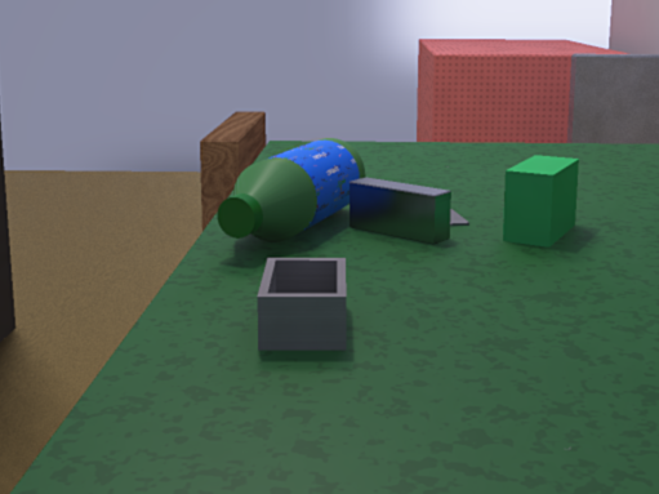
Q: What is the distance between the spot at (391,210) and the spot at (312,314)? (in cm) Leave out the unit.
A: 24
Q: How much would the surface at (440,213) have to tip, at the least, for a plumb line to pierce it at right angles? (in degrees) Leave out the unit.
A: 90
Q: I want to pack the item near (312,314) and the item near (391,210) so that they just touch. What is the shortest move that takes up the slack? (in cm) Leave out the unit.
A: 16
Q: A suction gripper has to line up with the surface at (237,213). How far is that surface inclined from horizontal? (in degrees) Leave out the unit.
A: 90
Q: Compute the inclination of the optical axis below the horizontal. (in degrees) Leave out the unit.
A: 16
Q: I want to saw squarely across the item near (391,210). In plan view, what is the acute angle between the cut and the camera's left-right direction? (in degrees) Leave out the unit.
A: 50
